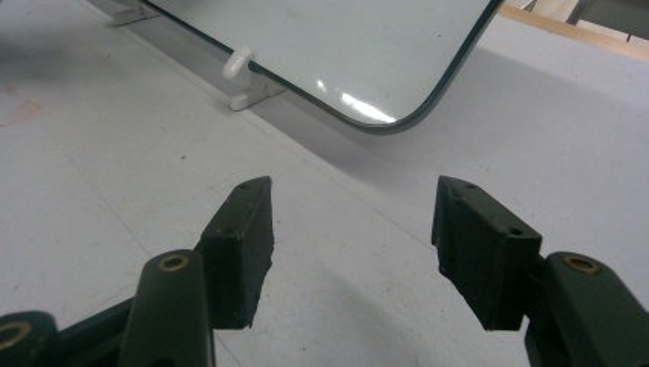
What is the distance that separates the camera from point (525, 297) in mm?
71

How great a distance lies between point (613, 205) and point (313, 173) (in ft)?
0.56

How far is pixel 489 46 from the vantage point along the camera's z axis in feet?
0.99

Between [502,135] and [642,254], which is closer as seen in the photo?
[642,254]

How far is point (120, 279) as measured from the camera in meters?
0.14

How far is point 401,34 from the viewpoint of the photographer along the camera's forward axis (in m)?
0.17

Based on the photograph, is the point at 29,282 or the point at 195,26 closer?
the point at 29,282

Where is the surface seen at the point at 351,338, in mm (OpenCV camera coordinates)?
(11, 63, 133)

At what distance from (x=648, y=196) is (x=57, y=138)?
1.142ft

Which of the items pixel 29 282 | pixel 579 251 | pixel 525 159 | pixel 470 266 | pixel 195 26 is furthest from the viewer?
pixel 195 26

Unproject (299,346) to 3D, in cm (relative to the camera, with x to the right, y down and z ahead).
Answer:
(-1.0, 6.4, 13.0)

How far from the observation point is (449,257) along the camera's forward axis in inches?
3.59

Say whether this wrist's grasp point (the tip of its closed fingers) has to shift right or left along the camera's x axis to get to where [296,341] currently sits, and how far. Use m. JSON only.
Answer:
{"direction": "left", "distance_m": 0.020}

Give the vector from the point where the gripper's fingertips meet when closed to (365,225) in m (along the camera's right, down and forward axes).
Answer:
(0.012, 0.015, 0.056)

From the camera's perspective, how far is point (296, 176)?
188 mm

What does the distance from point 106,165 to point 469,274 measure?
191 millimetres

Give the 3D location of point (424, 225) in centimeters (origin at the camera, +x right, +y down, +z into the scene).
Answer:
(5.2, 2.2, 17.0)

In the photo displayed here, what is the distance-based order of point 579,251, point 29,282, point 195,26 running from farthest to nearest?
point 195,26 → point 579,251 → point 29,282

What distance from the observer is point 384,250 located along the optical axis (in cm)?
16.0

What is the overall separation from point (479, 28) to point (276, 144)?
0.12m

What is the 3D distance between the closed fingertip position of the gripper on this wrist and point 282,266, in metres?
0.06

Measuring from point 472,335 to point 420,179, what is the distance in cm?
8.5

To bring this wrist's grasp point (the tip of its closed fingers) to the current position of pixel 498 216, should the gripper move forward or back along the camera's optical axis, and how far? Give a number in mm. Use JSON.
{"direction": "back", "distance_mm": 36}

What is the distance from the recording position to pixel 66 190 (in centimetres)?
17.3

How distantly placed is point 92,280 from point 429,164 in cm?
18.1

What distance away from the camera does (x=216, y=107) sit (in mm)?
223
